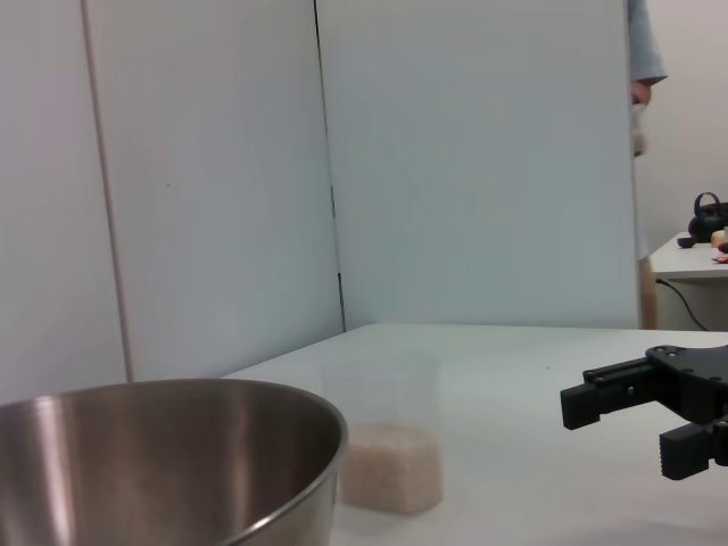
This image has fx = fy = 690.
[INFO] sensor-to-bowl near (160, 466) distance: 0.323 metres
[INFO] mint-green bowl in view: Nope
[INFO] farther of the dark kettle and the point at (179, 39): The dark kettle
[INFO] camera range to the point at (720, 325): 1.491 metres
[INFO] distance camera to the point at (610, 238): 0.777 metres
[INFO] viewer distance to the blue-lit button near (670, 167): No blue-lit button in this image
